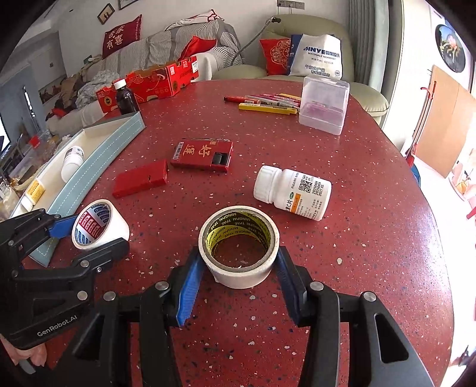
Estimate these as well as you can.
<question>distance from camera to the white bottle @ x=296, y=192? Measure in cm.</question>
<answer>The distance from the camera to the white bottle @ x=296, y=192 is 12.6 cm.</answer>
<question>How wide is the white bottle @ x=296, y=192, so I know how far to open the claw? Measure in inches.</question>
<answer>In reality, the white bottle @ x=296, y=192 is 1.2 in wide.</answer>
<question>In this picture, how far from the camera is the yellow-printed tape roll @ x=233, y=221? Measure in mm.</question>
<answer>The yellow-printed tape roll @ x=233, y=221 appears at a camera distance of 123 mm.</answer>
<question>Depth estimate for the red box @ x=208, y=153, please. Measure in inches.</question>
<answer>The range from the camera to the red box @ x=208, y=153 is 7.3 in.</answer>
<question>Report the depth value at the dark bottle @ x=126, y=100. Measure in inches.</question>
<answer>From where the picture was taken, the dark bottle @ x=126, y=100 is about 10.6 in away.</answer>
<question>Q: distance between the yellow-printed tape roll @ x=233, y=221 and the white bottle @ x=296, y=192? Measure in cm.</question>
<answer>As the crow flies, the yellow-printed tape roll @ x=233, y=221 to the white bottle @ x=296, y=192 is 4.9 cm.</answer>
